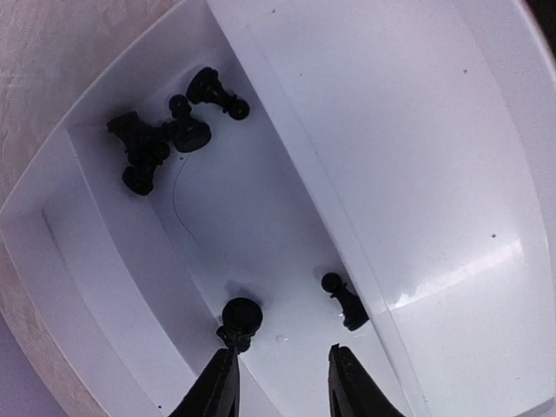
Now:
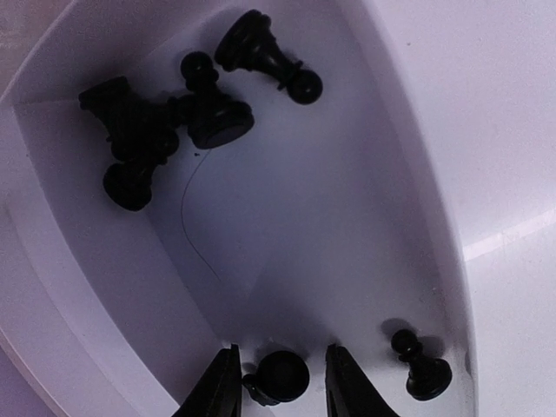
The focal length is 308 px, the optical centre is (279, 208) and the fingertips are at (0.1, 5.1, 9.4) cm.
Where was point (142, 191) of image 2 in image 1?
[148, 182]
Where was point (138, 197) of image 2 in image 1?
[145, 186]
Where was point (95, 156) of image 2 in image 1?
[117, 162]
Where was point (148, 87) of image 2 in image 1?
[150, 117]
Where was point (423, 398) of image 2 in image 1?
[354, 328]
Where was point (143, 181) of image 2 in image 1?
[148, 175]
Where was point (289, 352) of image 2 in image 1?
[247, 299]
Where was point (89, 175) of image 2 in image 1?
[113, 174]
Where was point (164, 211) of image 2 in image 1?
[162, 197]
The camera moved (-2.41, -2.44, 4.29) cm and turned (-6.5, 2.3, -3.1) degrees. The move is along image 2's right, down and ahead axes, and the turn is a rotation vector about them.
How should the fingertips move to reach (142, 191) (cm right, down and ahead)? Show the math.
Match in image 1: (148, 182)
Lens distortion: small
Corrected for the turn = (148, 182) rotated by (6.5, -2.3, 3.1) degrees = (133, 138)
Disparity in y = 138 - 191 = -53 px
Pixels from centre = 138 - 208 = -70 px
Depth = (focal length × move down - pixels from centre × move ahead) / disparity = (308 × (-2.44) - (-70) × 4.29) / (-53) = (-751.52 - (-300.3)) / (-53) = -451.22 / (-53) = 8.5 cm
Right of the camera ≈ -4.1 cm
Down from the camera ≈ -0.5 cm
From the fingertips = (right, down, depth) - fingertips = (-4.1, -0.5, 8.5) - (0.1, 5.1, 9.4) = (-4.2, -5.6, -0.9) cm
If I closed now, would that point be between the fingertips? no
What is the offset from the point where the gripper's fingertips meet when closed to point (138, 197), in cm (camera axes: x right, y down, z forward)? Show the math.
Match in image 1: (145, 186)
Lens distortion: small
Corrected for the turn = (145, 186) rotated by (6.5, -2.3, 3.1) degrees = (130, 142)
Disparity in y = 142 - 197 = -55 px
Pixels from centre = 142 - 208 = -66 px
Depth = (focal length × move down - pixels from centre × move ahead) / disparity = (308 × (-2.44) - (-66) × 4.29) / (-55) = (-751.52 - (-283.14)) / (-55) = -468.38 / (-55) = 8.5 cm
Right of the camera ≈ -4.2 cm
Down from the camera ≈ -0.3 cm
From the fingertips = (right, down, depth) - fingertips = (-4.2, -0.3, 8.5) - (0.1, 5.1, 9.4) = (-4.3, -5.4, -0.9) cm
If I closed now, would that point be between the fingertips? no
